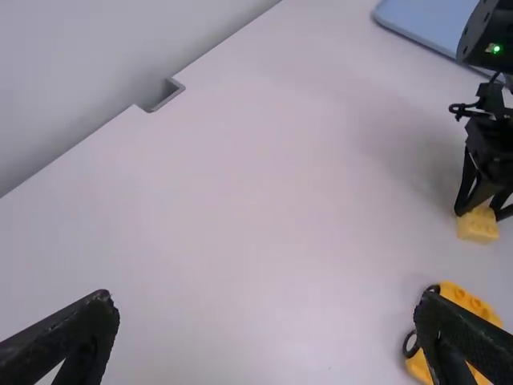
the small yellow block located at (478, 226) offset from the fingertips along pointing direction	21.4 cm
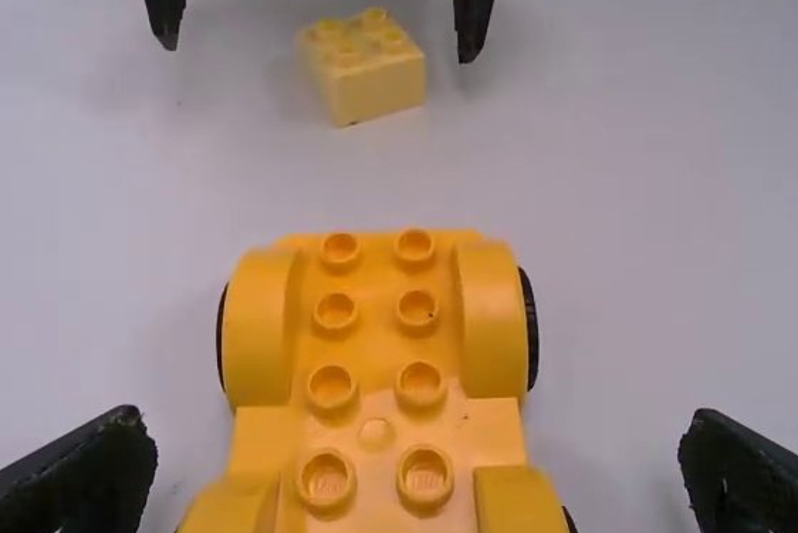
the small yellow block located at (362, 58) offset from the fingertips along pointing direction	11.5 cm
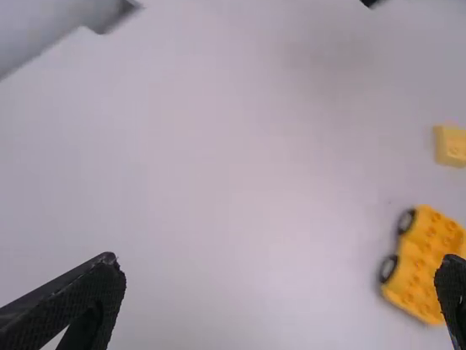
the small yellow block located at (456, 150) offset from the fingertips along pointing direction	23.5 cm
